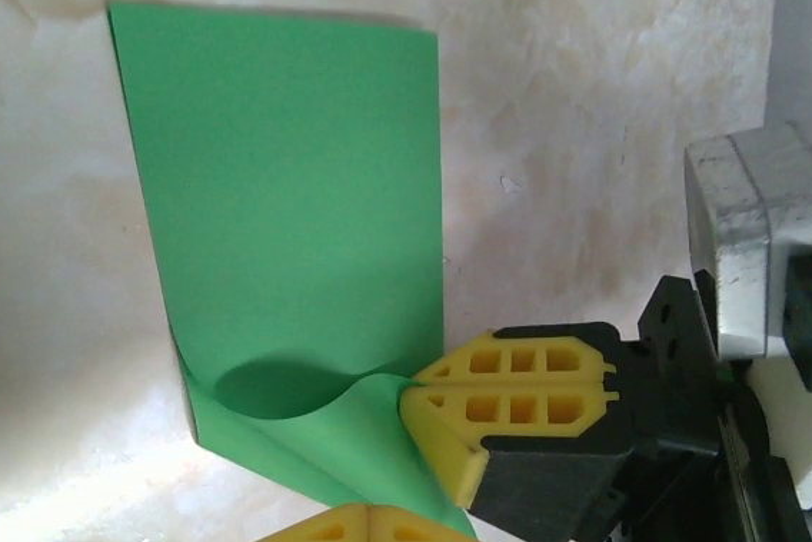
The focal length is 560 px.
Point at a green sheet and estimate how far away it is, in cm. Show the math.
Position in the image: (285, 132)
Opposite edges: (272, 16), (304, 491)
Size in pixels = √((304 − 272)² + (491 − 16)²) = 476 px
Real size ≈ 12.8 cm
Depth = focal length × real size / size in pixels = 560 × 12.8 / 476 = 15.1 cm
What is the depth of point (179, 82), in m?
0.124
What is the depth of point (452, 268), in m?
0.203
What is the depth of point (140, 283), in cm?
12.4
